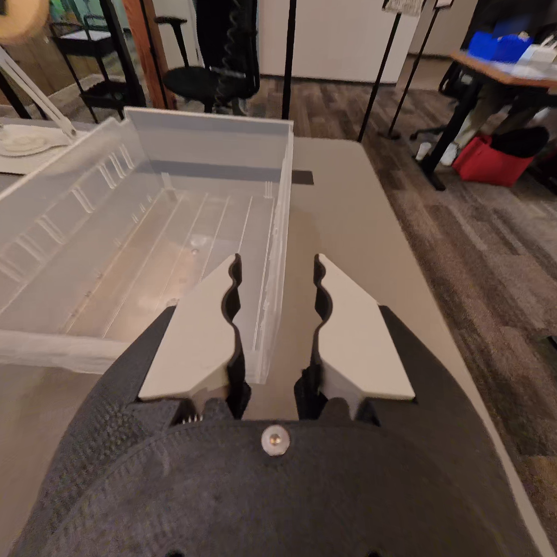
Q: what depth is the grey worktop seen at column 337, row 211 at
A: The grey worktop seen at column 337, row 211 sits about 35.4cm away.
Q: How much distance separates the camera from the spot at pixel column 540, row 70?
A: Roughly 139.0cm.
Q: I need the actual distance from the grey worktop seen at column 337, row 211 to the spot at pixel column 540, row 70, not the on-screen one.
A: Close to 212.6cm.
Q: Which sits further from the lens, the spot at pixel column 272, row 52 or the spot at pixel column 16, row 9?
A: The more distant is the spot at pixel column 272, row 52.
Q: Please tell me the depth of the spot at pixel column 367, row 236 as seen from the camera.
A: 32.1cm from the camera.
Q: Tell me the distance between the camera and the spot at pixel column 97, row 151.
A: Around 25.0cm.
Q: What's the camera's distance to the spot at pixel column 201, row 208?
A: It's 34.1cm away.
